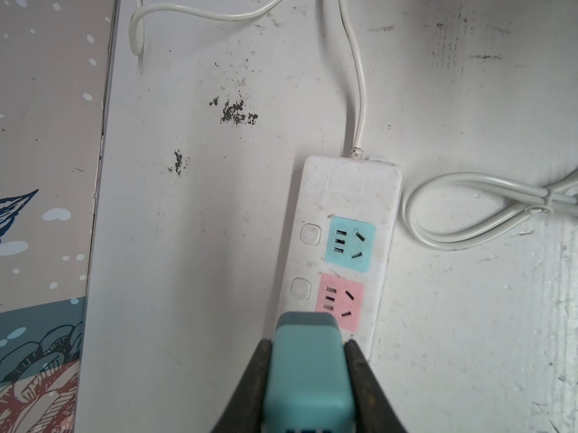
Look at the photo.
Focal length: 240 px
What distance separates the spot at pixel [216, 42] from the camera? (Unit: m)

0.283 m

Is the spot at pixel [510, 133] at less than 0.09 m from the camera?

No

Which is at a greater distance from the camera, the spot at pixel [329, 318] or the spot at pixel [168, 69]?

The spot at pixel [168, 69]

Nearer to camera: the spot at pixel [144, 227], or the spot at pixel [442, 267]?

The spot at pixel [442, 267]

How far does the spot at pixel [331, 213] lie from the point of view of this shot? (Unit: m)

0.189 m

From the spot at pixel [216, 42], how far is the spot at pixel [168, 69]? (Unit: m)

0.076 m

